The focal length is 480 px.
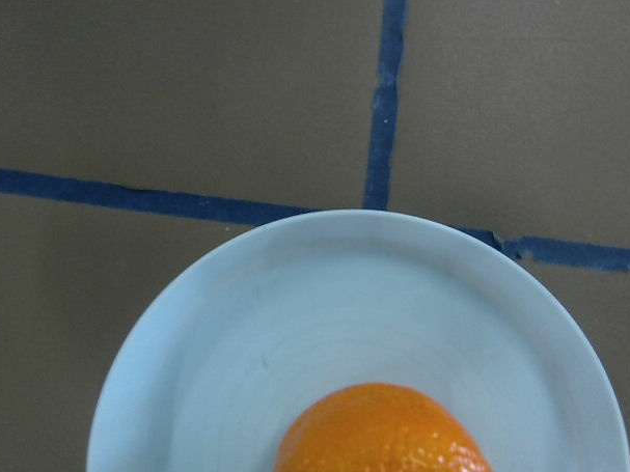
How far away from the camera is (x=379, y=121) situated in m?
0.19

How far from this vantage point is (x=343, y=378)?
184 millimetres

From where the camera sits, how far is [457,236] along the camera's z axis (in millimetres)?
170

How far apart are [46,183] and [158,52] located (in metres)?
0.07

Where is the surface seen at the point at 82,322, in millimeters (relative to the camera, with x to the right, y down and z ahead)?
(-93, 34, 192)

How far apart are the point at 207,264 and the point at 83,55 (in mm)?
105

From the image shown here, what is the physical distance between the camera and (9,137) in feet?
0.65

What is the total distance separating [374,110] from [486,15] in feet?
0.20

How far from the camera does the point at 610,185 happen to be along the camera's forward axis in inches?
7.32

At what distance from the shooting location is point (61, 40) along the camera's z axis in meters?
0.20

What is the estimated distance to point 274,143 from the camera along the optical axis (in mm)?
193

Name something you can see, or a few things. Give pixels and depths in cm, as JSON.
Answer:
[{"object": "orange", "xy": [385, 438], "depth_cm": 14.5}]

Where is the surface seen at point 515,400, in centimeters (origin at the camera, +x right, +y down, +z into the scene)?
(7.5, 6.2, 18.0)

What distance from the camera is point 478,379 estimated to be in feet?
0.60

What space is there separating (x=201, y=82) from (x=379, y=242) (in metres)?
0.10
